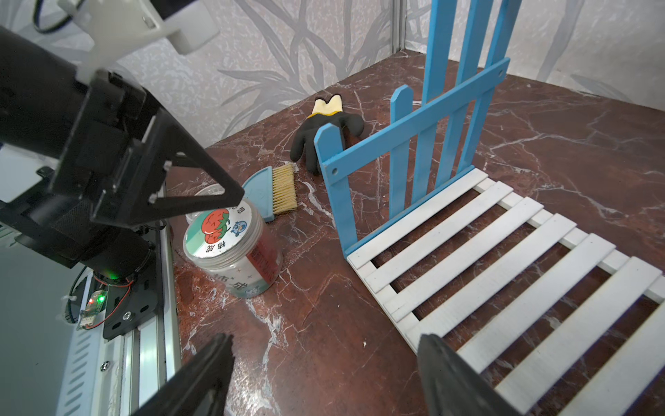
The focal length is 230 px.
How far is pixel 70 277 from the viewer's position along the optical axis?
1.231 feet

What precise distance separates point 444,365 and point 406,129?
0.173m

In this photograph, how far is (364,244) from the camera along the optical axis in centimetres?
28.1

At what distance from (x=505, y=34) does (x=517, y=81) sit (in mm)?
334

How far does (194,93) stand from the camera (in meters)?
0.548

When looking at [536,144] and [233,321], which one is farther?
[536,144]

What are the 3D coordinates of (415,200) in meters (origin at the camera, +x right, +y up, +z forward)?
(0.115, 0.011, 0.298)

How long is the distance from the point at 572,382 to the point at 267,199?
1.239ft

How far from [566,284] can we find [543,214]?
0.079 metres

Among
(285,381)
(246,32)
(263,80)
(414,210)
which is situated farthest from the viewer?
(263,80)

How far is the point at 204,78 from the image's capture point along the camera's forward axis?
54.1 cm

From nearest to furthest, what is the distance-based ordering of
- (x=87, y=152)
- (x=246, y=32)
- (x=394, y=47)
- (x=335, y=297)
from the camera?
1. (x=87, y=152)
2. (x=335, y=297)
3. (x=246, y=32)
4. (x=394, y=47)

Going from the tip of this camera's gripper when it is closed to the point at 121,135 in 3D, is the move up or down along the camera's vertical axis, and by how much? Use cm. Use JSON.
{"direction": "up", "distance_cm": 9.1}

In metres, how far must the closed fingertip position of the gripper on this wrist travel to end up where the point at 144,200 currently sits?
0.129

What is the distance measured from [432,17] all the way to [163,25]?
0.182 m

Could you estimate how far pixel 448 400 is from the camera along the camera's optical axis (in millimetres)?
77

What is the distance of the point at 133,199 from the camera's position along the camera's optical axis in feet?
0.438

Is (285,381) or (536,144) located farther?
(536,144)

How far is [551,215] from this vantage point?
0.256 meters

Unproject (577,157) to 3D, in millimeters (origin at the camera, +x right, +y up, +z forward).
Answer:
(344, 66, 317)

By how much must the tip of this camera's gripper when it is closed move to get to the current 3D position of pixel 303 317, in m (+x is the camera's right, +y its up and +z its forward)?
(-0.025, -0.061, 0.166)

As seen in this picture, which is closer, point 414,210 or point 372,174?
point 414,210

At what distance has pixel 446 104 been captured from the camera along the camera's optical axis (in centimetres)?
21.4

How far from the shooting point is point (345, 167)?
193 mm

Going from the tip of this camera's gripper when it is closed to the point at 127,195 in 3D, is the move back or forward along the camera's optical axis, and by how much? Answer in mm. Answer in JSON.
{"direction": "forward", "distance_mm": 36}

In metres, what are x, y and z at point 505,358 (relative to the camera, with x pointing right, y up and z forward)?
(0.153, -0.117, 0.197)

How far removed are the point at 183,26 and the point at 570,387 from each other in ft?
1.209
